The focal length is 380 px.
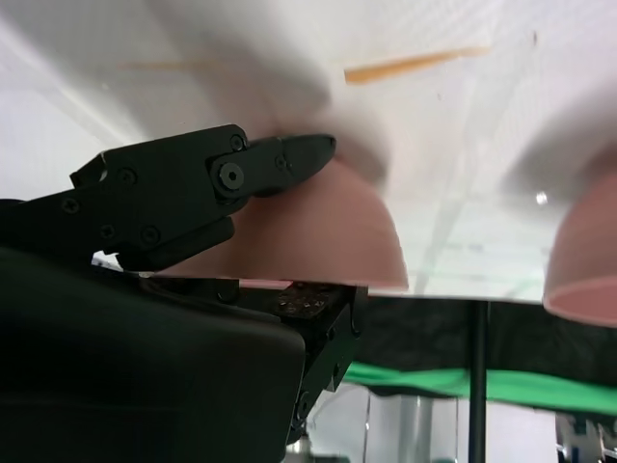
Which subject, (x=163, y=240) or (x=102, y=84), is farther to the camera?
(x=102, y=84)

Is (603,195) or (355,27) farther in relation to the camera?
(603,195)

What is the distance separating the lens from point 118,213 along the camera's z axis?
75mm

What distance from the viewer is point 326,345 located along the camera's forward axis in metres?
0.12

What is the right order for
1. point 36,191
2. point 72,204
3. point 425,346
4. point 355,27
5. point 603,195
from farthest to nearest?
point 425,346 > point 36,191 > point 603,195 > point 355,27 > point 72,204

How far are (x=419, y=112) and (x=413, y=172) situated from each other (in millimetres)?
49

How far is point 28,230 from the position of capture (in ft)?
0.21

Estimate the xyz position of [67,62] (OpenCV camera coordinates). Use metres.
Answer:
(-0.094, -0.066, 0.145)

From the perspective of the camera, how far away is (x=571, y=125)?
5.81 inches

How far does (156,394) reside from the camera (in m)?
0.06

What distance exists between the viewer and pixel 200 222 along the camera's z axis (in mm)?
90

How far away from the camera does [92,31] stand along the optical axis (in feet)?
0.42

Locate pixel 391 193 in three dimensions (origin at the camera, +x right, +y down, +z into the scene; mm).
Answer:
(46, -23, 219)

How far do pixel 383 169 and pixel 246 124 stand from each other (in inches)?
2.84

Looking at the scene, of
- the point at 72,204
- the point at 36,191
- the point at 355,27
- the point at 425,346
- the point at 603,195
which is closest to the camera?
the point at 72,204

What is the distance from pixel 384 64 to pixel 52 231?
0.11 metres

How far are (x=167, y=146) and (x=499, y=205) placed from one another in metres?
0.20

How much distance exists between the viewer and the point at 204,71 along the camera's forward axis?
0.465ft

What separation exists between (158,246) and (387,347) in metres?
0.72

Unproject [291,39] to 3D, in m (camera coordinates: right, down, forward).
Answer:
(-0.006, -0.064, 0.123)

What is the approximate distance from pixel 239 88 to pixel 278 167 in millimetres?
58

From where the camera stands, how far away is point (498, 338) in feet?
2.26

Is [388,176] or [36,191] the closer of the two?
[388,176]
